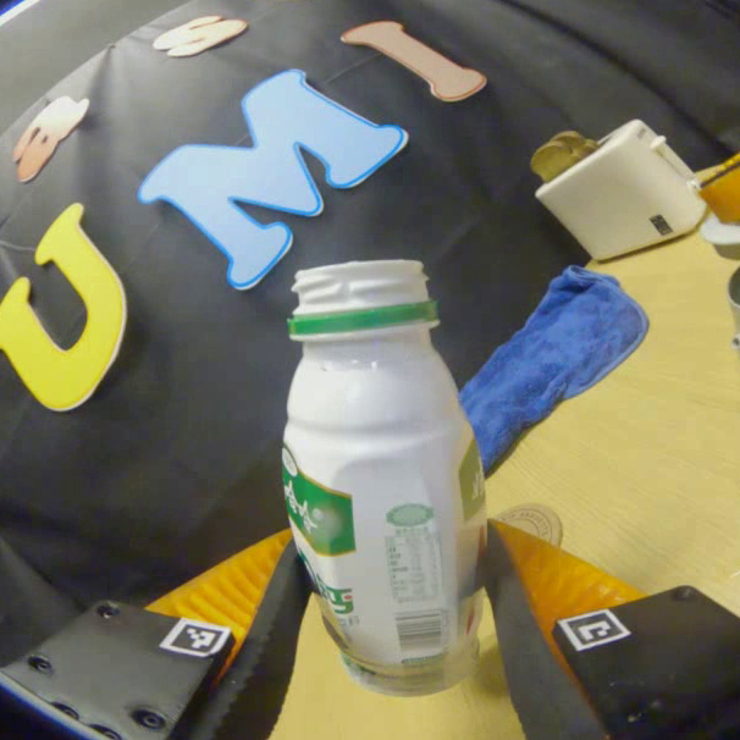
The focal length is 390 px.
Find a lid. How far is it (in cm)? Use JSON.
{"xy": [359, 294], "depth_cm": 8.8}
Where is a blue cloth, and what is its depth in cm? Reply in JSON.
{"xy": [586, 329], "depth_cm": 41.2}
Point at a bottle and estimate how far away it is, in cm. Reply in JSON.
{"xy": [380, 457], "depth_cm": 8.3}
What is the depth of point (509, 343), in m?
0.531
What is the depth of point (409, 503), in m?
0.084
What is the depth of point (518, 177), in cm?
58.0
